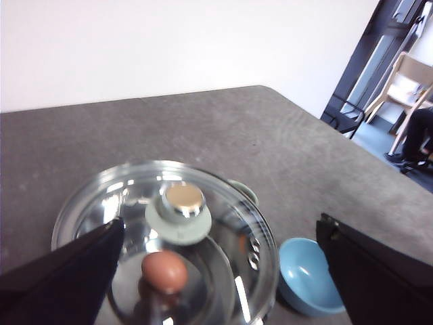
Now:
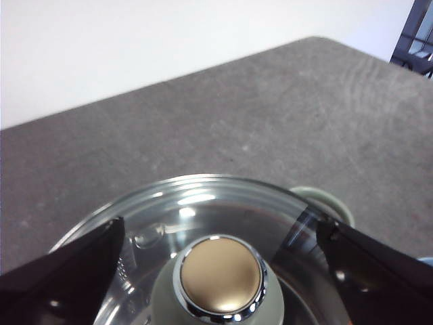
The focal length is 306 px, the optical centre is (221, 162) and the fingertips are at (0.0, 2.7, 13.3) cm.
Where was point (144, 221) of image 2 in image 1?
[134, 185]
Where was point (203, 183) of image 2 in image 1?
[173, 168]
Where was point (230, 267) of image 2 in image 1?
[189, 196]
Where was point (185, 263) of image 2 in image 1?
[167, 192]
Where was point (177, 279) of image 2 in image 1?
[164, 198]
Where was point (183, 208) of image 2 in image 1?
[159, 182]
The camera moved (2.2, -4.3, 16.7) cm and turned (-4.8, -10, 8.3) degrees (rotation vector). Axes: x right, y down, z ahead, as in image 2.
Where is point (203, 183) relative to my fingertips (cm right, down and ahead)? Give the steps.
Match in image 1: (173, 168)
Lens distortion: small
With the camera's turn undone = (173, 168) rotated by (4.8, 10, -8.3) degrees = (226, 145)
Parallax in y = 145 − 183 = -38 px
Pixels from centre = 145 − 162 = -17 px
Depth = (focal length × move down − pixels from centre × move ahead) / parallax = (306 × (-4.3) − (-17) × 16.7) / (-38) = (-1315.8 − (-283.9)) / (-38) = -1031.9 / (-38) = 27.2 cm
Right of the camera = (x − centre x) × depth / focal length = (203 − 221) × 27.2 / 306 = -1.6 cm
Down from the camera = (y − centre y) × depth / focal length = (183 − 162) × 27.2 / 306 = 1.9 cm
From the fingertips = (right, down, depth) − fingertips = (-1.6, 1.9, 27.2) − (0.0, 2.7, 13.3) = (-1.6, -0.8, 13.9) cm
Is that point where the fingertips would close? no
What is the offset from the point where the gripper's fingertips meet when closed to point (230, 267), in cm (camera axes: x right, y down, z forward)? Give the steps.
Match in image 1: (189, 196)
Lens distortion: small
With the camera's turn undone = (189, 196) rotated by (4.8, 10, -8.3) degrees = (246, 171)
Parallax in y = 171 − 267 = -96 px
Pixels from centre = 171 − 162 = 9 px
Depth = (focal length × move down − pixels from centre × move ahead) / parallax = (306 × (-4.3) − 9 × 16.7) / (-96) = (-1315.8 − 150.3) / (-96) = -1466.1 / (-96) = 15.3 cm
Right of the camera = (x − centre x) × depth / focal length = (230 − 221) × 15.3 / 306 = 0.5 cm
Down from the camera = (y − centre y) × depth / focal length = (267 − 162) × 15.3 / 306 = 5.2 cm
From the fingertips = (right, down, depth) − fingertips = (0.5, 5.2, 15.3) − (0.0, 2.7, 13.3) = (0.5, 2.5, 2.0) cm
Is that point where the fingertips would close? no
